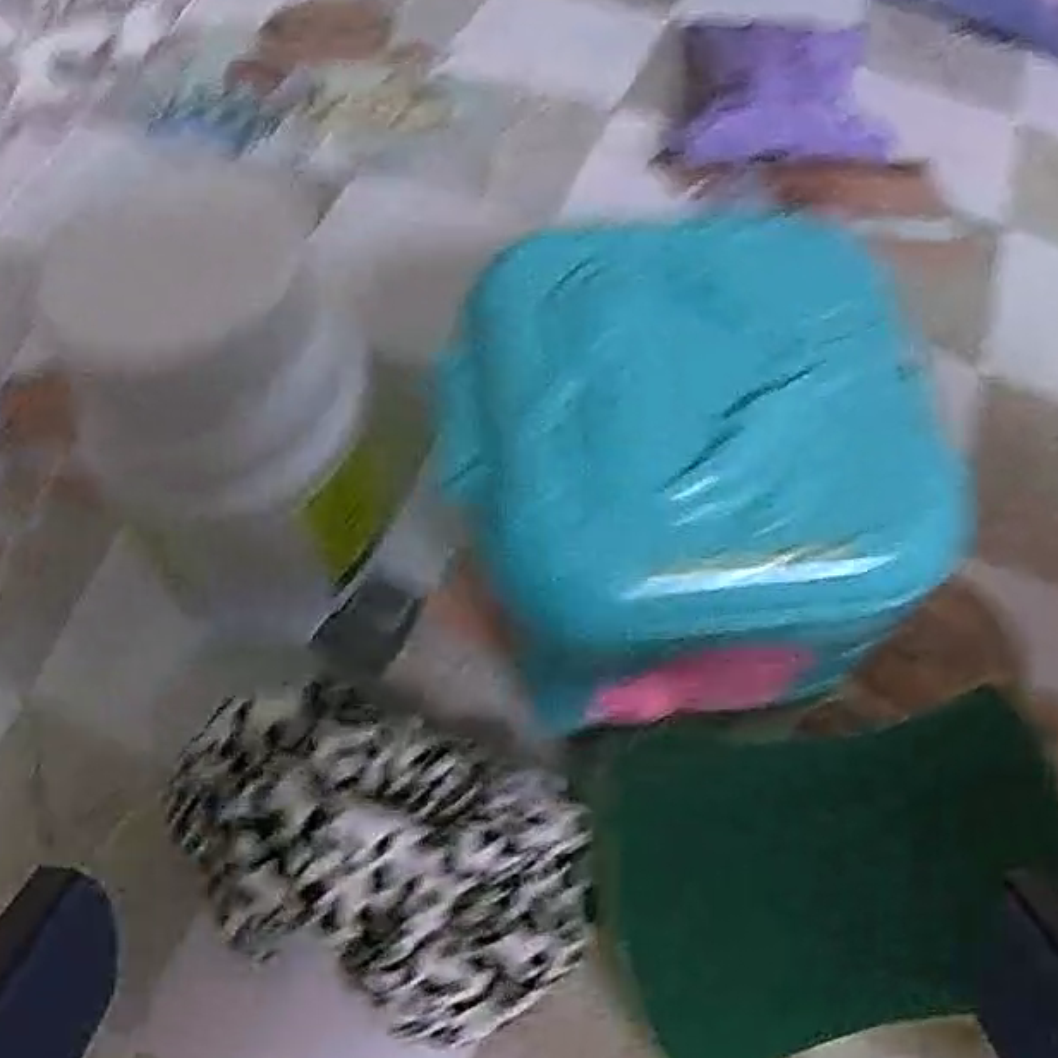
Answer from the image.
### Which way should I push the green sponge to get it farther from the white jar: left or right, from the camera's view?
right

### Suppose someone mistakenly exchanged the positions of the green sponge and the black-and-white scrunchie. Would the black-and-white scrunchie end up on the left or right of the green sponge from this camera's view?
right

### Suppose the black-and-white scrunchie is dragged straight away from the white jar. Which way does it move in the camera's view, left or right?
right

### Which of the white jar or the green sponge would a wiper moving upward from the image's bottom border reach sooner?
the green sponge

